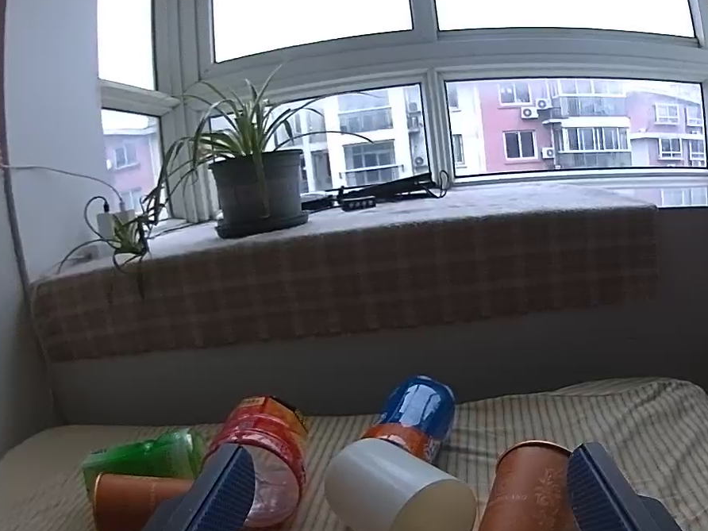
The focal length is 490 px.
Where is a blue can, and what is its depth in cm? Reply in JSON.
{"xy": [418, 413], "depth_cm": 40.8}
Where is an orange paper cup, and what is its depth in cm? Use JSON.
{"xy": [524, 527], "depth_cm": 26.4}
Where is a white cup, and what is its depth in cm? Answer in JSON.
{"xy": [413, 513], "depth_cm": 27.9}
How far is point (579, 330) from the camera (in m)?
0.610
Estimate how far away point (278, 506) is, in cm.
35.1
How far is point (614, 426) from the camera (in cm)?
42.1
